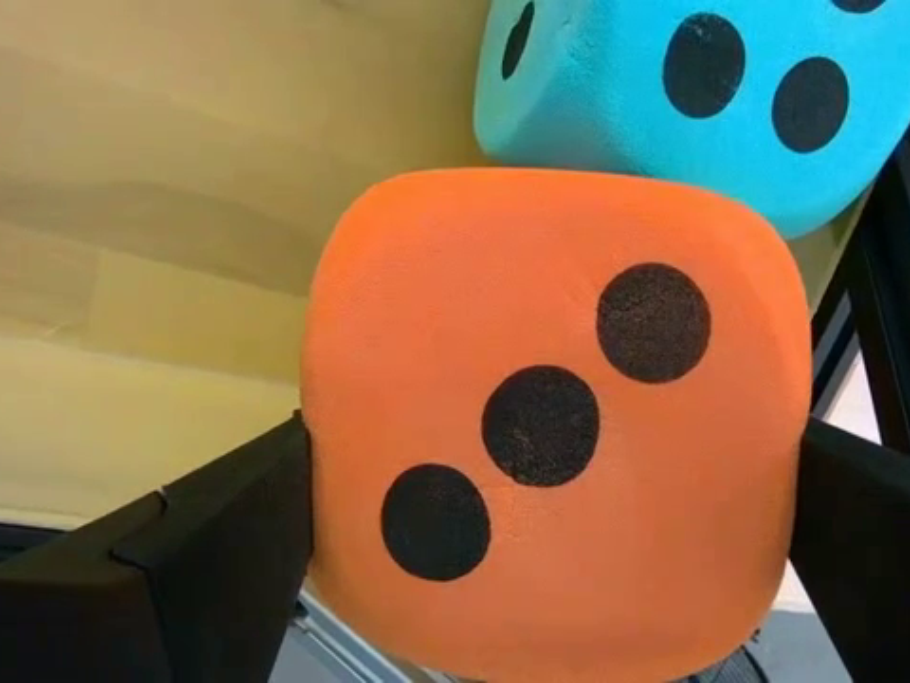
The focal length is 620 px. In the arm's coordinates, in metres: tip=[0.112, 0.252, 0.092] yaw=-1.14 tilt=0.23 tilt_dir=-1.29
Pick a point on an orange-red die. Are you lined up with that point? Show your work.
Orange-red die: at (554, 376)
Where the gripper would land: (560, 442)
Offset right in the picture ≈ -0.005 m
Offset up in the picture ≈ 0.019 m
Picture right, in the arm's axes = (cos(yaw), sin(yaw)) = (cos(-1.14), sin(-1.14)) = (0.418, -0.909)
Picture up, in the arm's axes = (-sin(yaw), cos(yaw)) = (0.909, 0.418)
Move = offset right × picture right + offset up × picture up = -0.005 × (0.418, -0.909) + 0.019 × (0.909, 0.418) = (0.015, 0.012) m
Goal = tip + move = (0.112, 0.252) + (0.015, 0.012) = (0.127, 0.264) m
Length of the move = √(0.015² + 0.012²) = 0.019 m
Lined up (within 0.02 m)? 0.019 < 0.02, so yes
